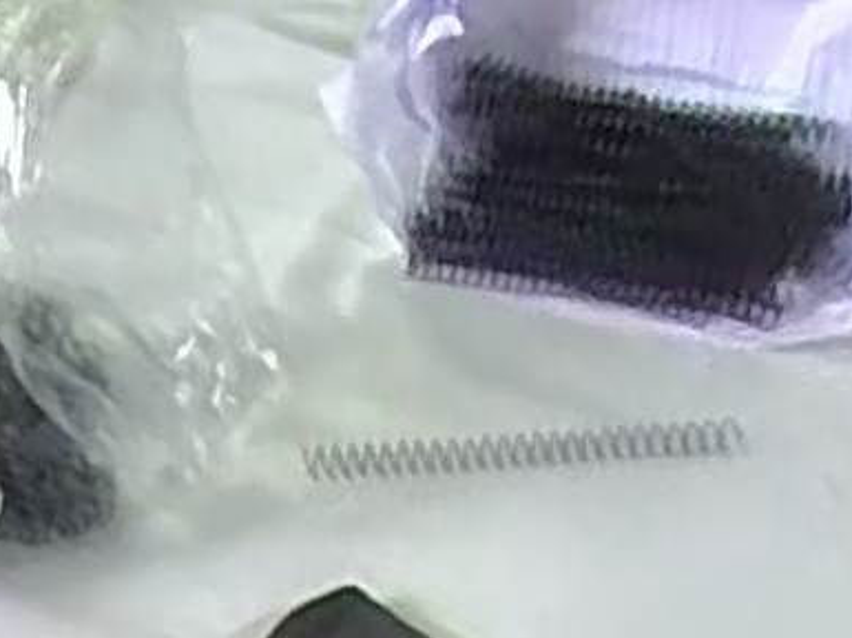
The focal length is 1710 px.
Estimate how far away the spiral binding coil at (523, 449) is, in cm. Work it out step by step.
Edges: (303, 465), (745, 435)
Actual span ≈ 16.6 cm
Span in the image = √((745 − 303)² + (465 − 435)²) = 443 px
Distance from the camera = focal length × actual span / span in the image = 1710 × 16.6 / 443 = 64.1 cm
